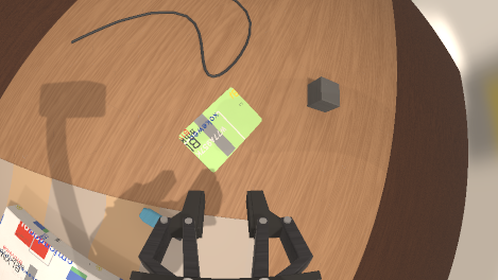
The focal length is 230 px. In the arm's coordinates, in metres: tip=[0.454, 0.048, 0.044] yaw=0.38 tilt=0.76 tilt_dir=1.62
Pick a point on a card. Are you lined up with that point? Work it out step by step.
Card: pixel (220, 129)
Where the gripper would land if it went straight down: (202, 189)
Offset right in the image ≈ 0.018 m
Offset up in the image ≈ 0.065 m
Image right, in the arm's axes = (cos(yaw), sin(yaw)) = (cos(0.38), sin(0.38)) = (0.929, 0.371)
Image up, in the arm's axes = (-sin(yaw), cos(yaw)) = (-0.371, 0.929)
Move = offset right * image right + offset up * image up = 0.018 * (0.929, 0.371) + 0.065 * (-0.371, 0.929) = (-0.007, 0.067) m
Target = tip + move = (0.454, 0.048) + (-0.007, 0.067) = (0.447, 0.115) m
Length of the move = sqrt((-0.007)^2 + 0.067^2) = 0.067 m
Lined up (within 0.02 m)? 0.067 >= 0.02, so no
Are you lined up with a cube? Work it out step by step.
Cube: pixel (323, 94)
Where the gripper would land if it went straight down: (202, 189)
Offset right in the image ≈ 0.141 m
Offset up in the image ≈ 0.108 m
Image right, in the arm's axes = (cos(yaw), sin(yaw)) = (cos(0.38), sin(0.38)) = (0.929, 0.371)
Image up, in the arm's axes = (-sin(yaw), cos(yaw)) = (-0.371, 0.929)
Move = offset right * image right + offset up * image up = 0.141 * (0.929, 0.371) + 0.108 * (-0.371, 0.929) = (0.091, 0.153) m
Target = tip + move = (0.454, 0.048) + (0.091, 0.153) = (0.545, 0.201) m
Length of the move = sqrt(0.091^2 + 0.153^2) = 0.178 m
Lined up (within 0.02 m)? 0.178 >= 0.02, so no
